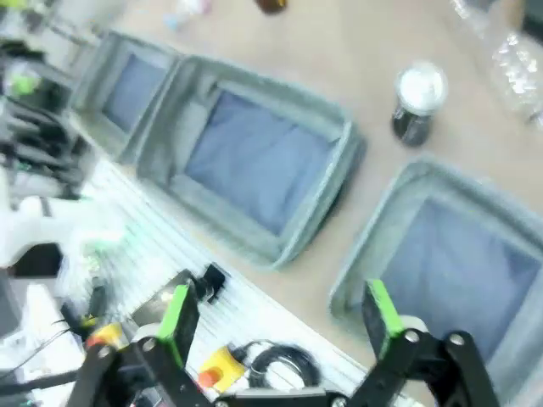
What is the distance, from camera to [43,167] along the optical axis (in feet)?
6.14

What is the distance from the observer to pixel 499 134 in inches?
13.26

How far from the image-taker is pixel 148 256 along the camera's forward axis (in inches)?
28.75

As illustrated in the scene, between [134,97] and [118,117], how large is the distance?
0.199 ft

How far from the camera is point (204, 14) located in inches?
21.83

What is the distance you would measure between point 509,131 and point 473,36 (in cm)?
16.4

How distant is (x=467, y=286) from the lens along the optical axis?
1.099 ft

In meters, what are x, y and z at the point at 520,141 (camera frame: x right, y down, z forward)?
(0.346, -0.098, 0.323)

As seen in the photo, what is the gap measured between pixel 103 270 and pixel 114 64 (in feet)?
1.75

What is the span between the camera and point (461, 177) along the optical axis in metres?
0.29

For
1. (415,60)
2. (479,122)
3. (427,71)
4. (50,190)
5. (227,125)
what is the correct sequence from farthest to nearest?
(50,190) → (227,125) → (415,60) → (479,122) → (427,71)

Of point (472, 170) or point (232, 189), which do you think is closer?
point (472, 170)

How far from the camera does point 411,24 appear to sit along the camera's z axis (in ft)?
1.29

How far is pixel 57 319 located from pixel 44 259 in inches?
27.81

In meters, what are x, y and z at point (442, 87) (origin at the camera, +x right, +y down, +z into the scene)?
(0.173, -0.125, 0.263)

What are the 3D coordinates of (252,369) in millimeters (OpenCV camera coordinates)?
(-39, 321, 571)

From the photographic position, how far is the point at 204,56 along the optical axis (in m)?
0.40

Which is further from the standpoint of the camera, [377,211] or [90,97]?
[90,97]

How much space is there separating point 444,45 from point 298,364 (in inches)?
23.84

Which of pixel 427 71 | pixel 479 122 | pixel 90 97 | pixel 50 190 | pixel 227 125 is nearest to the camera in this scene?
pixel 427 71

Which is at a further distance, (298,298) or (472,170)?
(298,298)

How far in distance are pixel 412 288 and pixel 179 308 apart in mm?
335

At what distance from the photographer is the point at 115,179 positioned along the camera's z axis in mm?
802
